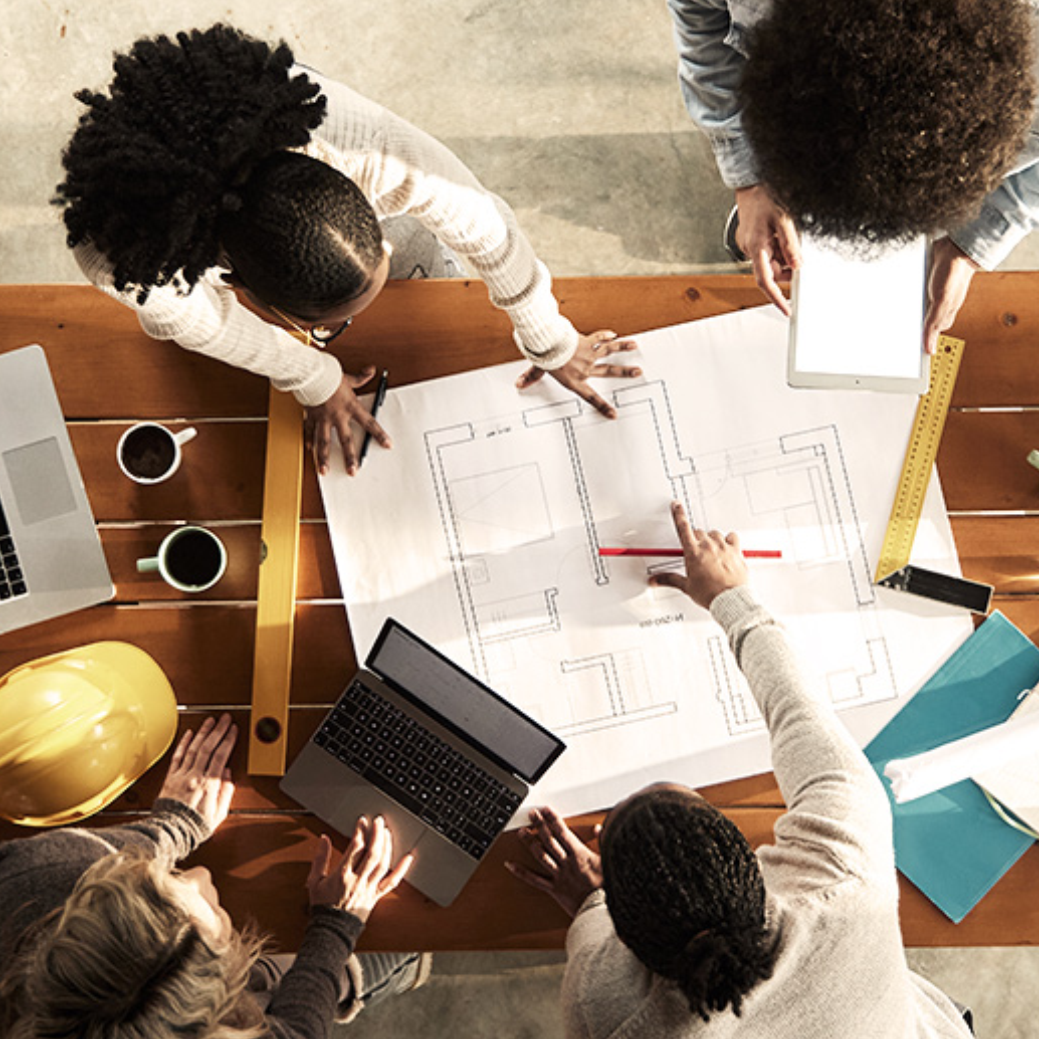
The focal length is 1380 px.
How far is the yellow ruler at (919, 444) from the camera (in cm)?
172.9
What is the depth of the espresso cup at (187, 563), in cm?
170.6
